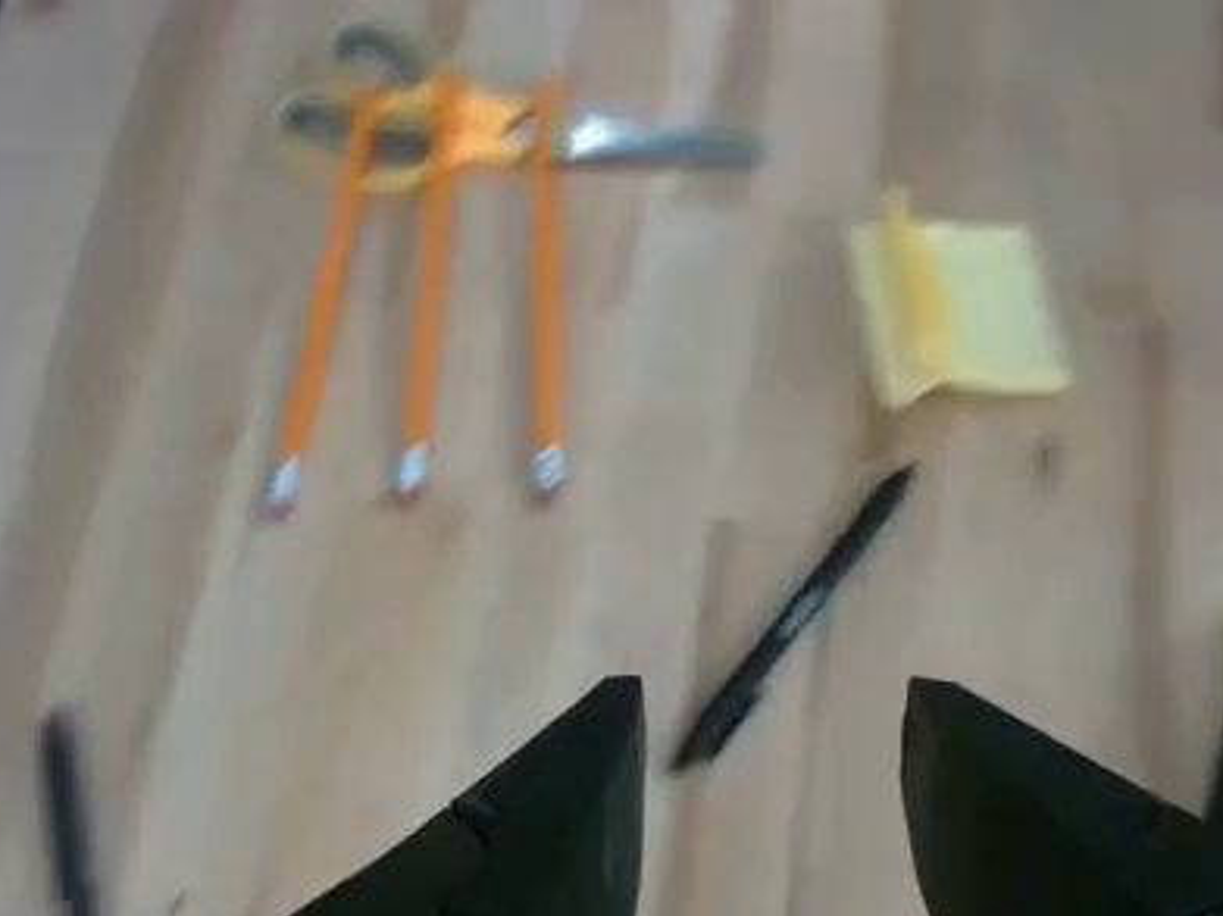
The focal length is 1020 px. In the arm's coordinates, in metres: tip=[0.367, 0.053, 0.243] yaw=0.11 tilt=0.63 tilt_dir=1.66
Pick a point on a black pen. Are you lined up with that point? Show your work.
Black pen: at (724, 714)
Spot straight below the gripper: (719, 804)
Offset right in the image ~ 0.002 m
Offset up in the image ~ 0.031 m
Image right, in the arm's axes = (cos(yaw), sin(yaw)) = (cos(0.11), sin(0.11)) = (0.994, 0.110)
Image up, in the arm's axes = (-sin(yaw), cos(yaw)) = (-0.110, 0.994)
Move = offset right * image right + offset up * image up = 0.002 * (0.994, 0.110) + 0.031 * (-0.110, 0.994) = (-0.001, 0.031) m
Goal = tip + move = (0.367, 0.053) + (-0.001, 0.031) = (0.366, 0.084) m
Distance to move = sqrt((-0.001)**2 + 0.031**2) = 0.031 m
Lined up (within 0.02 m)? 0.031 >= 0.02, so no
